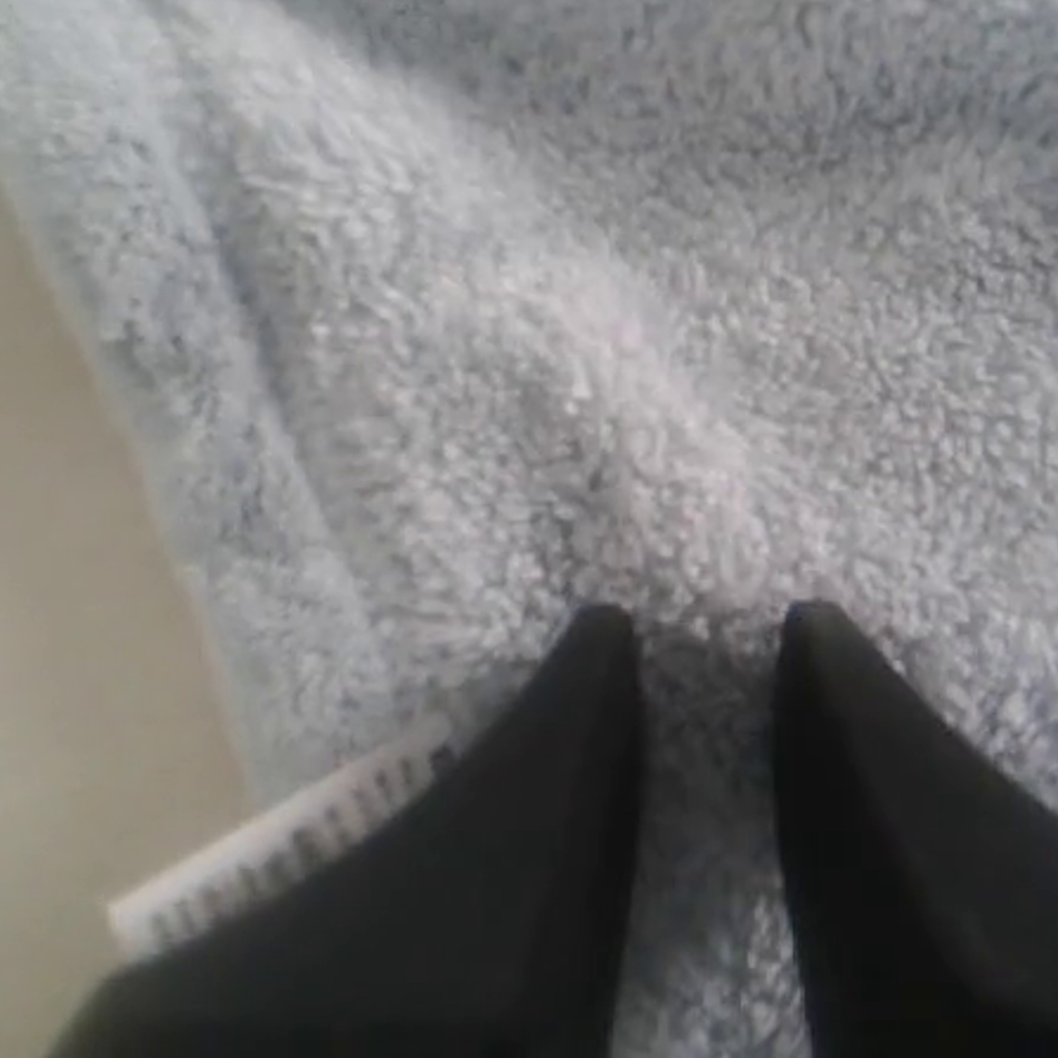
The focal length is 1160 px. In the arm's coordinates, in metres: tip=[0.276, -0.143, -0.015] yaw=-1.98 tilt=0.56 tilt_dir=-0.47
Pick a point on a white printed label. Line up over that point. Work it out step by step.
White printed label: at (318, 822)
Where the gripper would land: (716, 741)
Offset right in the image ~ -0.042 m
Offset up in the image ~ -0.007 m
Image right, in the arm's axes = (cos(yaw), sin(yaw)) = (cos(-1.98), sin(-1.98)) = (-0.398, -0.917)
Image up, in the arm's axes = (-sin(yaw), cos(yaw)) = (0.917, -0.398)
Move = offset right * image right + offset up * image up = -0.042 * (-0.398, -0.917) + (-0.007) * (0.917, -0.398) = (0.010, 0.041) m
Goal = tip + move = (0.276, -0.143) + (0.010, 0.041) = (0.286, -0.102) m
Distance to move = sqrt(0.010**2 + 0.041**2) = 0.042 m
Lined up before moving (within 0.02 m)? 0.042 >= 0.02, so no
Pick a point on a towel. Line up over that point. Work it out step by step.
Towel: at (976, 282)
Where the gripper would land: (716, 741)
Offset right in the image ~ 0.033 m
Offset up in the image ~ 0.056 m
Image right, in the arm's axes = (cos(yaw), sin(yaw)) = (cos(-1.98), sin(-1.98)) = (-0.398, -0.917)
Image up, in the arm's axes = (-sin(yaw), cos(yaw)) = (0.917, -0.398)
Move = offset right * image right + offset up * image up = 0.033 * (-0.398, -0.917) + 0.056 * (0.917, -0.398) = (0.038, -0.053) m
Goal = tip + move = (0.276, -0.143) + (0.038, -0.053) = (0.314, -0.196) m
Distance to move = sqrt(0.038**2 + (-0.053)**2) = 0.065 m
Lined up before moving (within 0.02 m)? 0.065 >= 0.02, so no
